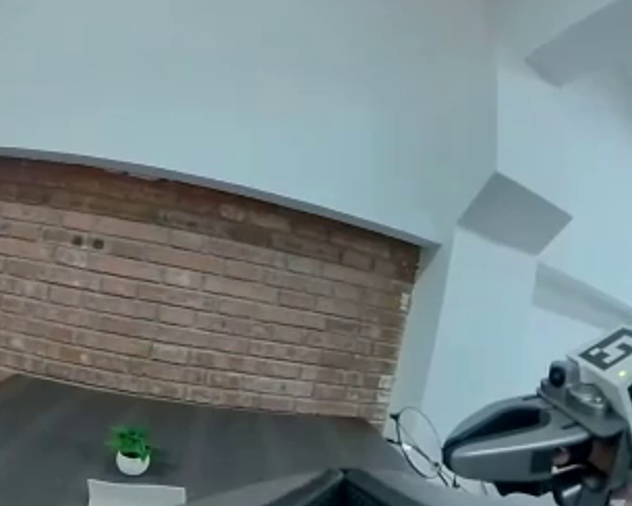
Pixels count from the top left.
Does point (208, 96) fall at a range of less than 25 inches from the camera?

no

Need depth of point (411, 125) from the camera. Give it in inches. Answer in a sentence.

It's about 40.3 inches away.

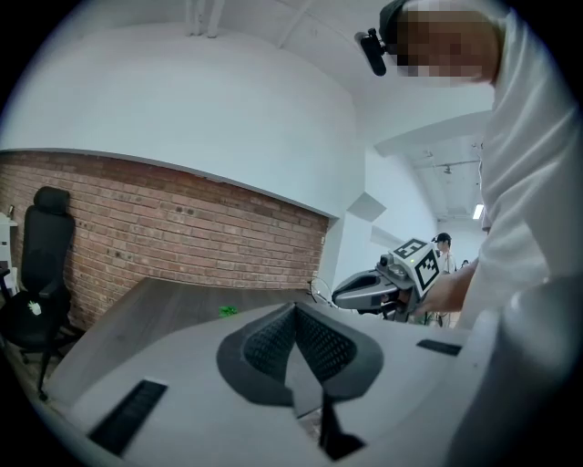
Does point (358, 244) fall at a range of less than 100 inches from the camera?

yes

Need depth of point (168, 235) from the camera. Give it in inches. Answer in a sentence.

It's about 26.4 inches away.

